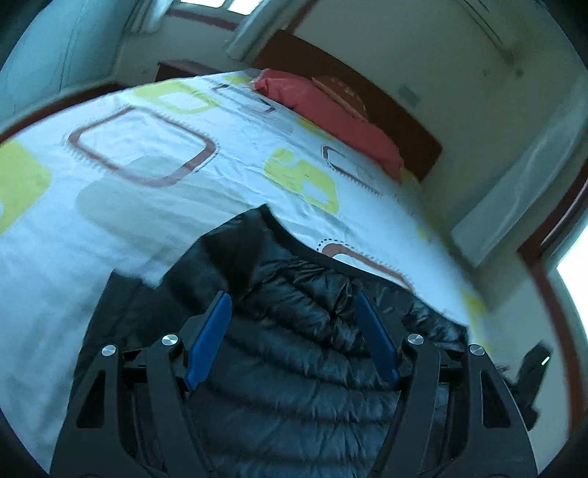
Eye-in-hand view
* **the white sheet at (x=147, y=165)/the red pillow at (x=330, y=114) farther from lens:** The red pillow.
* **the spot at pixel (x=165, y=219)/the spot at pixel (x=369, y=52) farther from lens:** The spot at pixel (x=369, y=52).
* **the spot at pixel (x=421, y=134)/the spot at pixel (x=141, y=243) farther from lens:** The spot at pixel (x=421, y=134).
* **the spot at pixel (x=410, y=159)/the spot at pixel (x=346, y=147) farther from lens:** The spot at pixel (x=410, y=159).
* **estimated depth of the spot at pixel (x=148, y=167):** 26.2 centimeters.
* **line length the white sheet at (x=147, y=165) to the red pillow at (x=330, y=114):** 90.3 centimeters.
